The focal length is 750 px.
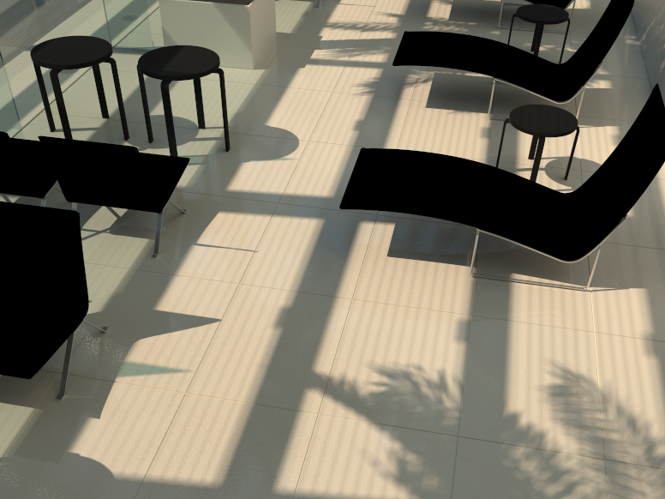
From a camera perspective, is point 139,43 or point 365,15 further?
point 365,15

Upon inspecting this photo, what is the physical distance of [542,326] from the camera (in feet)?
16.5

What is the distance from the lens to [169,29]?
854 centimetres

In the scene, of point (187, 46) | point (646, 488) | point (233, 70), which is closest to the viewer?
point (646, 488)

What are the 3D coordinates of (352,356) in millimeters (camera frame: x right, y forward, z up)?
(129, 4739, -678)

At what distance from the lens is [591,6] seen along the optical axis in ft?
34.6

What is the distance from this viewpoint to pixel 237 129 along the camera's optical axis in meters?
7.39

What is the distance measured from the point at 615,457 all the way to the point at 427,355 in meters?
1.29

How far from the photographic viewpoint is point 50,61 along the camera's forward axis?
21.6 feet

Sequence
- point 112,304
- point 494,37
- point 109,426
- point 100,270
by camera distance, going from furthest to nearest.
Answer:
1. point 494,37
2. point 100,270
3. point 112,304
4. point 109,426

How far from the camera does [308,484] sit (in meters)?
3.87

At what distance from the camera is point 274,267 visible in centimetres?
553

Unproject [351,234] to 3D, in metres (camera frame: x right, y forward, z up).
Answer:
(0.15, 5.92, 0.11)

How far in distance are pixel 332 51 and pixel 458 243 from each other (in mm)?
4034

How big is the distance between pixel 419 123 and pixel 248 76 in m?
2.04

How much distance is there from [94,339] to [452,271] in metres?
2.56

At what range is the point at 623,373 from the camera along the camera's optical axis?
4.65m

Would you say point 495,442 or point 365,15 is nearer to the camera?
point 495,442

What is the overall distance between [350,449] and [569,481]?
121cm

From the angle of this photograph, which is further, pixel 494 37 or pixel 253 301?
pixel 494 37

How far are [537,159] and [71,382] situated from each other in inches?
160

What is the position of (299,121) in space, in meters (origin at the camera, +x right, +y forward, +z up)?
(-0.32, 7.56, 1.21)

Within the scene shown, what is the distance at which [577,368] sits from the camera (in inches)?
185
